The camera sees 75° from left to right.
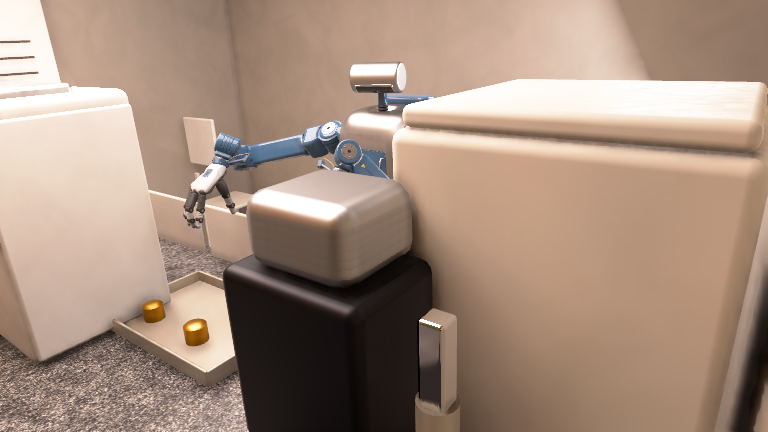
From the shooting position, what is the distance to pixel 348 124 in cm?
201.5

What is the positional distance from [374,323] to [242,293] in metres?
0.319

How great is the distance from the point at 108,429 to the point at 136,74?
11.423ft

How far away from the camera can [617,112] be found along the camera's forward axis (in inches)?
32.56

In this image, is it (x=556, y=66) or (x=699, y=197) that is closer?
(x=699, y=197)

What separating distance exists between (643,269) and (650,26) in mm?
2419

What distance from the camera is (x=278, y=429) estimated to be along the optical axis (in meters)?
1.160

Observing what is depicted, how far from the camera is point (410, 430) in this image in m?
1.142

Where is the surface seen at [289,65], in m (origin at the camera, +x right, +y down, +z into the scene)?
(-0.829, -1.320, 4.387)

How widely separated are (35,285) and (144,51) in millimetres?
3123

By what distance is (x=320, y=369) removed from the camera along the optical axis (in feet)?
3.257

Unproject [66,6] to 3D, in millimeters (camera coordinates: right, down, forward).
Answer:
(-2276, -1502, 3584)

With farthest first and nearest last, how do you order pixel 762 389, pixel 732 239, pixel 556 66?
pixel 556 66, pixel 762 389, pixel 732 239

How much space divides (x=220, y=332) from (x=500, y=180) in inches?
47.08

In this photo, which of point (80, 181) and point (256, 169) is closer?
point (80, 181)

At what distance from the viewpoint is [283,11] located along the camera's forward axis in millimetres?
4243

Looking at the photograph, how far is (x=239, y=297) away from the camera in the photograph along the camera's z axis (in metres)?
1.091

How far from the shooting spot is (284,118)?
462.1cm

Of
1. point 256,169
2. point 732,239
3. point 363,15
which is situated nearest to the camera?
point 732,239

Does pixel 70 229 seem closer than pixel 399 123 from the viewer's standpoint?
Yes

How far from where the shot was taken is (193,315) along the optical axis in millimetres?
1831

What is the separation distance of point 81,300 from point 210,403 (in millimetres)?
620

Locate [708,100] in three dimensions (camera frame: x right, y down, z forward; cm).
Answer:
(59.2, -21.1, 91.3)
